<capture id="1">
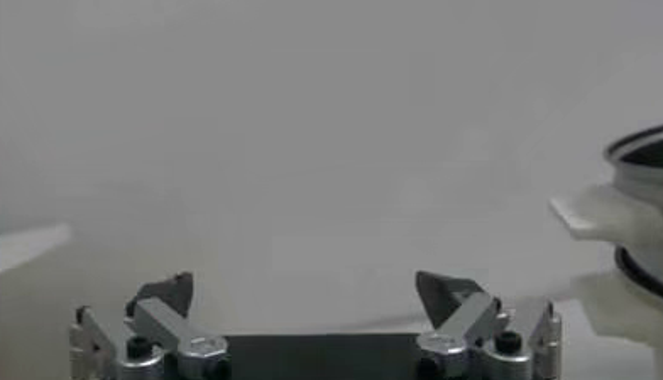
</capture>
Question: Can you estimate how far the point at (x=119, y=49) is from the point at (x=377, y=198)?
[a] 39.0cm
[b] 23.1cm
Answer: [a]

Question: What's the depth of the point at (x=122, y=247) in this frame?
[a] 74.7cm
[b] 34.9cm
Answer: [a]

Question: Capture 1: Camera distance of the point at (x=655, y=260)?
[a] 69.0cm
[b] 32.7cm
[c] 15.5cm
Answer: [b]

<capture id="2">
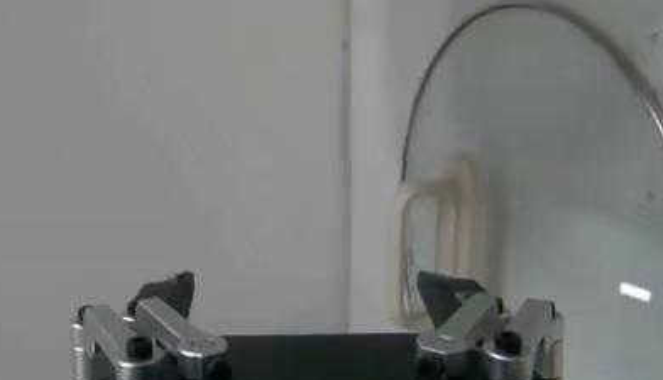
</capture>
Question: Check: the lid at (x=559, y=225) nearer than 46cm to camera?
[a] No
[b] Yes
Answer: [b]

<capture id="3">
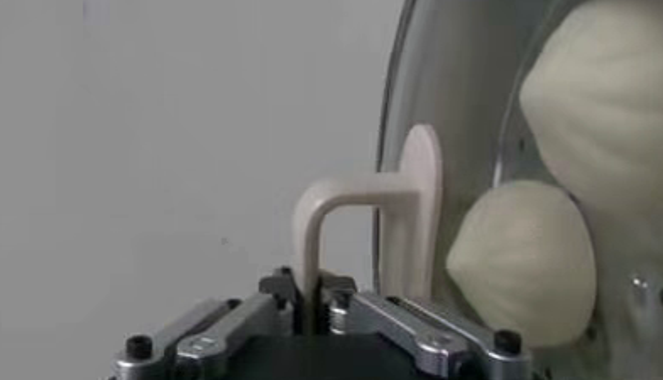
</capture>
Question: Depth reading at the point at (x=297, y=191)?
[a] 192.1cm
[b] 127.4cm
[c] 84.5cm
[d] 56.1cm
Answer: [d]

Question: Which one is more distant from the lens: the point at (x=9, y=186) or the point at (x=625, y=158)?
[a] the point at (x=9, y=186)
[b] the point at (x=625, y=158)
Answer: [a]

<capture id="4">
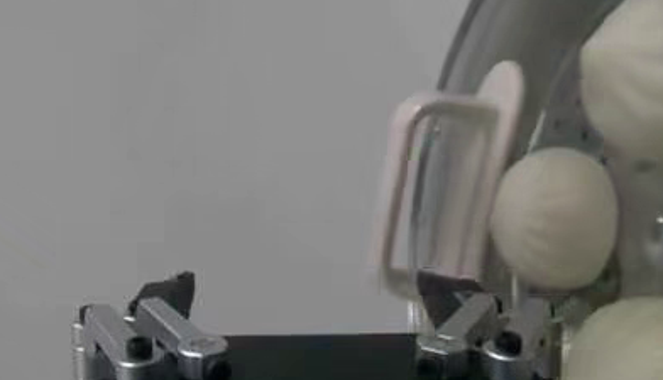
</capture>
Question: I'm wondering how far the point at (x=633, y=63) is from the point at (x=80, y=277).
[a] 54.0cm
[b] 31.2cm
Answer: [a]

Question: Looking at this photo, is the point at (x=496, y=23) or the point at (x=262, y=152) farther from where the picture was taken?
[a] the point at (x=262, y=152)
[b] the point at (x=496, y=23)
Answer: [a]

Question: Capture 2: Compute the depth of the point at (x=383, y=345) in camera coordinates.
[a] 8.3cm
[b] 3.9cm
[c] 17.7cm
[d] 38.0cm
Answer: [c]

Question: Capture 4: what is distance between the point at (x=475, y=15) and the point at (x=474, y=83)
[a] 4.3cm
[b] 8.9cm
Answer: [a]

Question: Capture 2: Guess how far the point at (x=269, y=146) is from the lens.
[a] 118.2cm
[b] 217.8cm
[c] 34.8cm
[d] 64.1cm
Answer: [d]

